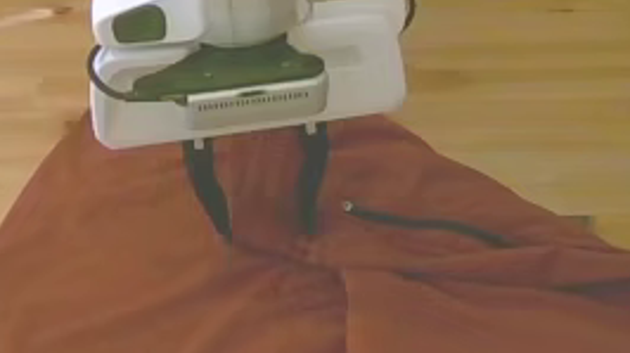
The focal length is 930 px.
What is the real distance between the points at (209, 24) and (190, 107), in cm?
7.5
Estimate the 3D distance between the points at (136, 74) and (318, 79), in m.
0.11
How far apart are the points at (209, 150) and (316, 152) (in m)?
0.07
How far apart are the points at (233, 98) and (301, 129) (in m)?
0.06
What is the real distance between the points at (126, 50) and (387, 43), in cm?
15.9
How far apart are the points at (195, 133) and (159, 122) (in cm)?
2.8
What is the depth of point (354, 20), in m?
0.56
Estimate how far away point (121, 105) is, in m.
0.58
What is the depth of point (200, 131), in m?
0.60
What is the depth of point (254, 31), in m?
0.53
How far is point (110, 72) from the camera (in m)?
0.56
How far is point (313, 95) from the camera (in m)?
0.59
